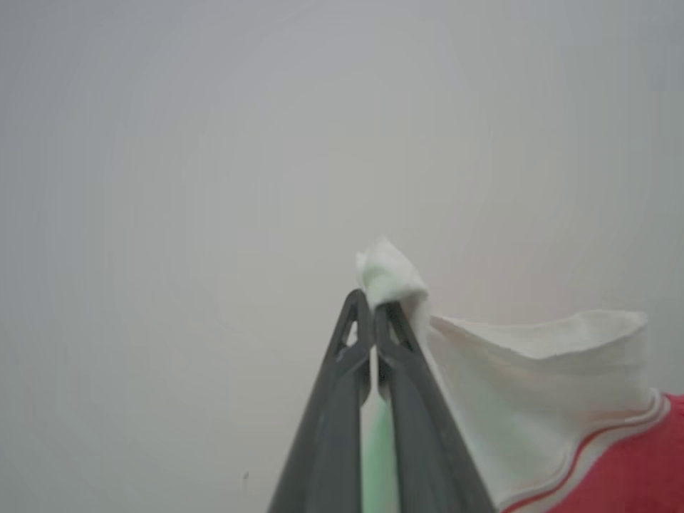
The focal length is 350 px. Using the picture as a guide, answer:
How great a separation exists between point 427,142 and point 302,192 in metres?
0.12

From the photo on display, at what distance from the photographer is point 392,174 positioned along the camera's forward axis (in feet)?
0.99

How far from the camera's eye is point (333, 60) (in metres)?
0.31

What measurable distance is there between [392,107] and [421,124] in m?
0.03

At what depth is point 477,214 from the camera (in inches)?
11.66

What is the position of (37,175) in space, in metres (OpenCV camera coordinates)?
(-0.267, -0.071, 0.314)

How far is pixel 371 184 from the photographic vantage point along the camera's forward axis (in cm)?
30.2

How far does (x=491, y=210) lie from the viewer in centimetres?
29.5

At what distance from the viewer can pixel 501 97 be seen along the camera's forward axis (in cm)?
28.9

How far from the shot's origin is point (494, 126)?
290 mm

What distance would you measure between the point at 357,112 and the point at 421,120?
5.7 cm

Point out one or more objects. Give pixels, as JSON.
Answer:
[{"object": "white sleeve", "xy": [546, 385]}]

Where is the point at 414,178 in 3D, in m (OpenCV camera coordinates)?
(0.063, -0.068, 0.298)

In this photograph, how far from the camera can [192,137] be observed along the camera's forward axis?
0.31 meters
